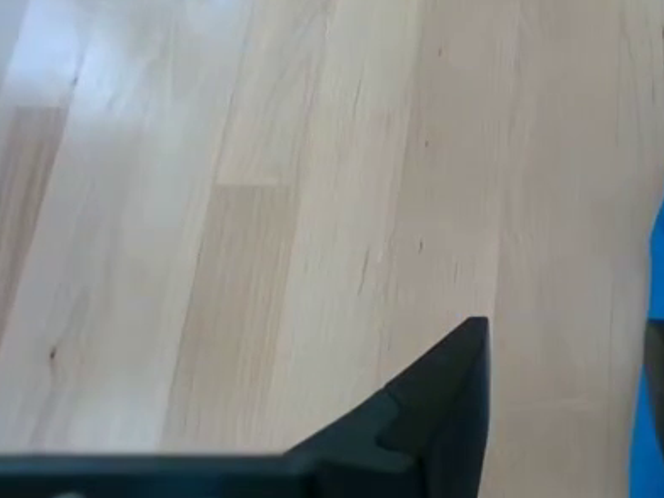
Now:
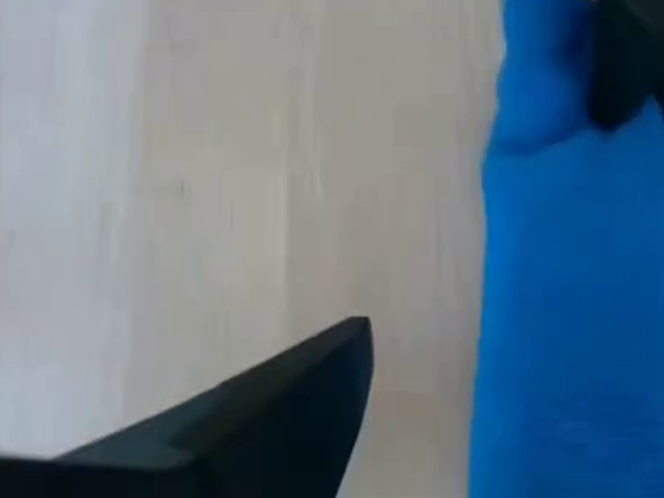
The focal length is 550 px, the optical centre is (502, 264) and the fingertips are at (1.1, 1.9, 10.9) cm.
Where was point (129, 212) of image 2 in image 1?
[384, 259]
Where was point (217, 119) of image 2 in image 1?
[453, 195]
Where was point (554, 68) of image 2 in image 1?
out of view
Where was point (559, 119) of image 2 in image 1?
out of view
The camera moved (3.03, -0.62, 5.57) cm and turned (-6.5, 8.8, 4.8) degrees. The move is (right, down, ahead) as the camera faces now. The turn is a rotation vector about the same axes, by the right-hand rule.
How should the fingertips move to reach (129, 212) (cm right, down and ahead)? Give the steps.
Same point in image 1: (384, 259)
Lens distortion: small
With the camera's turn undone = (384, 259) rotated by (6.5, -8.8, -4.8) degrees = (288, 209)
Disparity in x = 288 - 129 = 159 px
Pixels from centre = 288 - 502 = -214 px
Depth = (focal length * move right - pixels from centre * move ahead) / disparity = (550 * 3.03 - (-214) * 5.57) / 159 = (1666.5 - (-1191.98)) / 159 = 2858.48 / 159 = 18.0 cm
Right of the camera ~ -12.4 cm
Down from the camera ~ -1.7 cm
From the fingertips = (right, down, depth) - fingertips = (-12.4, -1.7, 18.0) - (1.1, 1.9, 10.9) = (-13.5, -3.6, 7.1) cm
Is that point where the fingertips would close? no
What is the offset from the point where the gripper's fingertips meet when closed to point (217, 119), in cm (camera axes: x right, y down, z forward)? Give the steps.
Same point in image 1: (453, 195)
Lens distortion: small
With the camera's turn undone = (453, 195) rotated by (6.5, -8.8, -4.8) degrees = (355, 136)
Disparity in x = 355 - 217 = 138 px
Pixels from centre = 355 - 502 = -147 px
Depth = (focal length * move right - pixels from centre * move ahead) / disparity = (550 * 3.03 - (-147) * 5.57) / 138 = (1666.5 - (-818.79)) / 138 = 2485.29 / 138 = 18.0 cm
Right of the camera = (x - centre x) * depth / focal length = (217 - 502) * 18.0 / 550 = -9.3 cm
Down from the camera = (y - centre y) * depth / focal length = (119 - 264) * 18.0 / 550 = -4.7 cm
From the fingertips = (right, down, depth) - fingertips = (-9.3, -4.7, 18.0) - (1.1, 1.9, 10.9) = (-10.4, -6.6, 7.1) cm
Is that point where the fingertips would close? no
